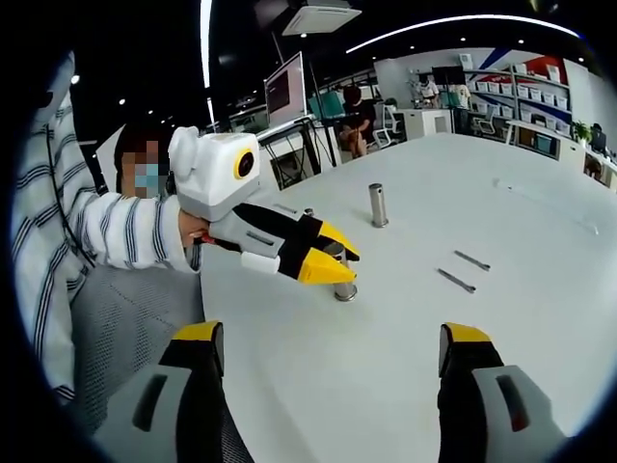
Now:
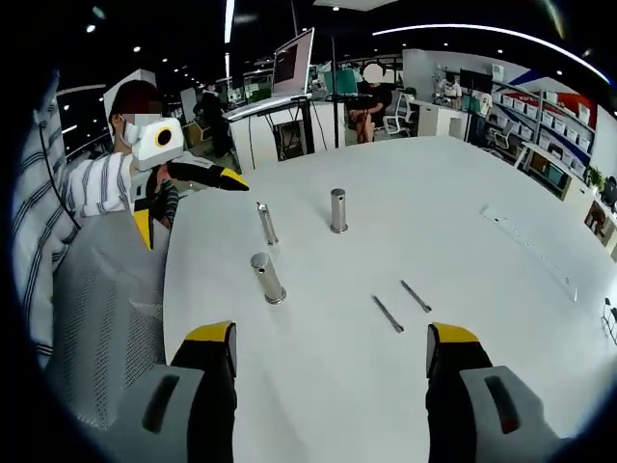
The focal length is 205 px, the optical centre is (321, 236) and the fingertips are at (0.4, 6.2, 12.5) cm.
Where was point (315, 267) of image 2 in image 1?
[373, 259]
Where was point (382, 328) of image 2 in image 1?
[455, 292]
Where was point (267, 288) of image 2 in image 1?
[337, 287]
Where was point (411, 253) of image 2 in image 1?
[452, 227]
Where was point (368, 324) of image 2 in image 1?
[442, 293]
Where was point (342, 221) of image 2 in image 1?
[383, 214]
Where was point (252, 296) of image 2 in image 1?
[319, 299]
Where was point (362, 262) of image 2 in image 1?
[414, 245]
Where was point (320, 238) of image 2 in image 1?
[366, 235]
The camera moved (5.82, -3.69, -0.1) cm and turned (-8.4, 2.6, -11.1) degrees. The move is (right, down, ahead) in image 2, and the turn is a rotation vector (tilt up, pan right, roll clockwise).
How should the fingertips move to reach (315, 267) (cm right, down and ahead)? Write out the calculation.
In image 1: (373, 259)
Lens distortion: small
Without the rotation = (373, 259) rotated by (8.4, -2.6, 11.1) degrees = (360, 237)
Parallax in x = 360 − 315 = 45 px
Pixels from centre = 360 − 321 = 39 px
Depth = (focal length × move right − pixels from centre × move ahead) / parallax = (205 × 5.82 − 39 × (-0.1)) / 45 = (1193.1 − (-3.9)) / 45 = 1197 / 45 = 26.6 cm
Right of the camera = (x − centre x) × depth / focal length = (315 − 321) × 26.6 / 205 = -0.8 cm
Down from the camera = (y − centre y) × depth / focal length = (267 − 236) × 26.6 / 205 = 4.0 cm
From the fingertips = (right, down, depth) − fingertips = (-0.8, 4.0, 26.6) − (0.4, 6.2, 12.5) = (-1.2, -2.2, 14.1) cm
Would closing now pinch that exact spot? no
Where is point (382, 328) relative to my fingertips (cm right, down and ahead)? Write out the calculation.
In image 1: (455, 292)
Lens distortion: too large to triangulate
Depth ≈ 18.9 cm
Right of the camera ≈ 6.3 cm
Down from the camera ≈ 9.5 cm
From the fingertips = (right, down, depth) − fingertips = (6.3, 9.5, 18.9) − (0.4, 6.2, 12.5) = (5.9, 3.3, 6.4) cm
Would closing now pinch that exact spot? no
